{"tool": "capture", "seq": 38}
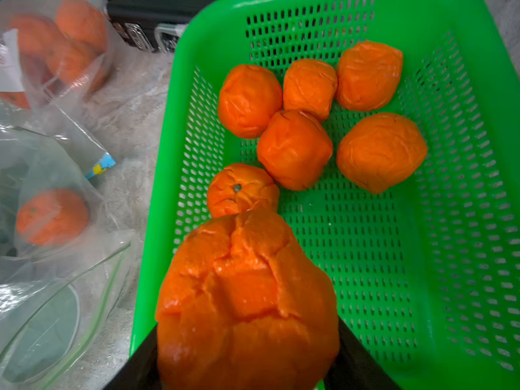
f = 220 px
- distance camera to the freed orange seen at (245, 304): 69 mm
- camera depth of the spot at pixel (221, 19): 231 mm
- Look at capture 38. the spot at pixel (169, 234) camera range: 170 mm
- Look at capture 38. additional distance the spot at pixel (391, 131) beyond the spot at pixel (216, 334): 130 mm
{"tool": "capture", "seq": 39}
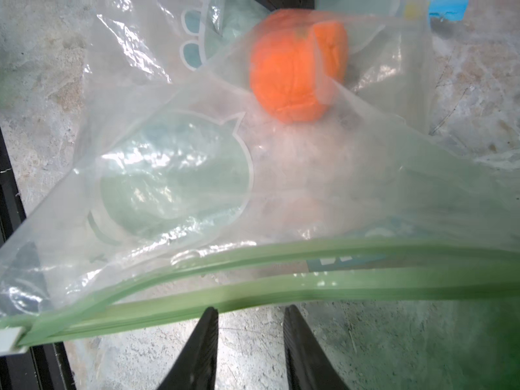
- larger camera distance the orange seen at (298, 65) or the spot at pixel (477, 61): the spot at pixel (477, 61)
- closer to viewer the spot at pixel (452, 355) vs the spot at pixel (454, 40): the spot at pixel (452, 355)
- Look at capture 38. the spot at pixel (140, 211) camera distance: 273 mm
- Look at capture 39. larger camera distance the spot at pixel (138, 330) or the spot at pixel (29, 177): the spot at pixel (29, 177)
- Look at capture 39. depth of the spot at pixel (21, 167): 186 mm
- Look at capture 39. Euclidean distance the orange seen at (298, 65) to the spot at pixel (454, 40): 137 mm
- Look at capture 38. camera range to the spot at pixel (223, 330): 63 mm
